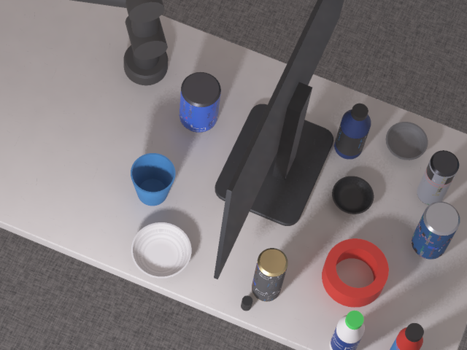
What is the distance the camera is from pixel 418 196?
8.244ft

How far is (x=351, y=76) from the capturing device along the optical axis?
3.547m

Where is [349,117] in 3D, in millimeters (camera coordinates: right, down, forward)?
(213, -106, 2441)

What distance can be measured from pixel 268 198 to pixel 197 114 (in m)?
0.204

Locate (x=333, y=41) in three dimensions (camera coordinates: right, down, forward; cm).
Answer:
(26.9, -35.8, 358.9)

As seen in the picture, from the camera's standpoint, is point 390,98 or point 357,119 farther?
point 390,98

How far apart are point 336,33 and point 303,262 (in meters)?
1.284

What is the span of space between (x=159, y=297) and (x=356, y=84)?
79.4 centimetres

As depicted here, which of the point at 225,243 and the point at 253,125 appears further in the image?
the point at 253,125

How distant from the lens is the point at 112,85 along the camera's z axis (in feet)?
8.458

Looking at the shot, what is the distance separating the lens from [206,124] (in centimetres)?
251.9

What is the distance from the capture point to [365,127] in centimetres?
244.8

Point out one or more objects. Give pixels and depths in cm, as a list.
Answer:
- bowl [161, 250]: 243.4 cm
- can [438, 177]: 240.5 cm

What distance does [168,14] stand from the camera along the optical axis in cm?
359.2

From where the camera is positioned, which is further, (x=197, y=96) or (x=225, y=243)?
(x=197, y=96)

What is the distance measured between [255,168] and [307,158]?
1.225ft

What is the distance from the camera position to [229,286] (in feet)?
7.928

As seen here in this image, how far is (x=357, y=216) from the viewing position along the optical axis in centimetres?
249.4
